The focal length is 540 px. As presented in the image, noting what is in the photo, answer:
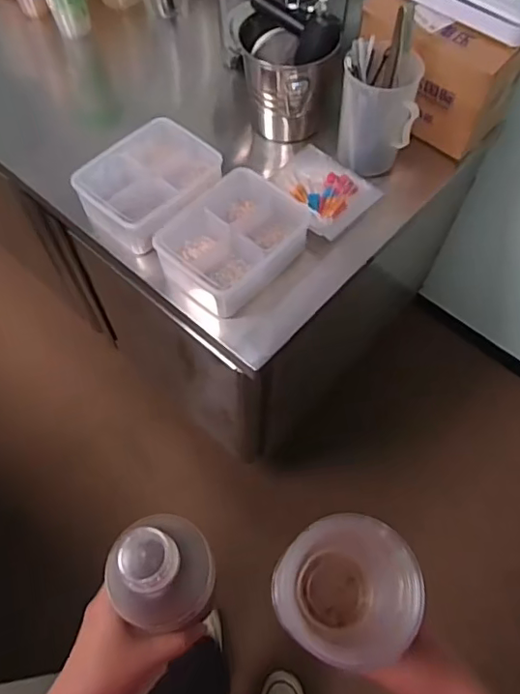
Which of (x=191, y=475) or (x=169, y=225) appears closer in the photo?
(x=169, y=225)

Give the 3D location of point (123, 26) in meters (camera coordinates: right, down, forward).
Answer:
(-0.337, -0.790, 1.338)

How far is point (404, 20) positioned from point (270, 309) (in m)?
0.519

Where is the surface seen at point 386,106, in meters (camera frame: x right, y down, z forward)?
(0.214, -0.407, 0.920)

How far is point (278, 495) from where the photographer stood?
1444 mm

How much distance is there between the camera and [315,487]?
144.0 cm

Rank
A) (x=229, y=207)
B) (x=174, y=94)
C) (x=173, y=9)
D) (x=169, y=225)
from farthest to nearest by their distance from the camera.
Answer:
(x=174, y=94)
(x=173, y=9)
(x=229, y=207)
(x=169, y=225)

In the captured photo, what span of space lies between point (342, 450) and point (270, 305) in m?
0.647

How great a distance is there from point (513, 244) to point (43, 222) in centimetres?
106.2

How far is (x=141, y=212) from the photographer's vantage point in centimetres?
94.2

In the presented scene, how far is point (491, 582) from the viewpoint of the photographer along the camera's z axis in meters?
1.328

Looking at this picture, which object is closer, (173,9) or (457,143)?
(457,143)

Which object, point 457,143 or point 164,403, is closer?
point 457,143

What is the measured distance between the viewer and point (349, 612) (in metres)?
0.450

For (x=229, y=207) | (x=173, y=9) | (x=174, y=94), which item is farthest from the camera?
(x=174, y=94)

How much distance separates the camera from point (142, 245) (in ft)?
3.089

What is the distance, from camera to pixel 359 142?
1002mm

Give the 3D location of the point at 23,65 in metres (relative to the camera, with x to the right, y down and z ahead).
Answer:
(-0.613, -0.731, 1.407)

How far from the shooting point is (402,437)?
4.730 feet

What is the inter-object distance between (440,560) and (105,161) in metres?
1.194

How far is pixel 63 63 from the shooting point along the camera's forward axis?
4.464 ft

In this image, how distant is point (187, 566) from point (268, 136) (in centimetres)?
93.1

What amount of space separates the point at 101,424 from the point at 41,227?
1.732 ft
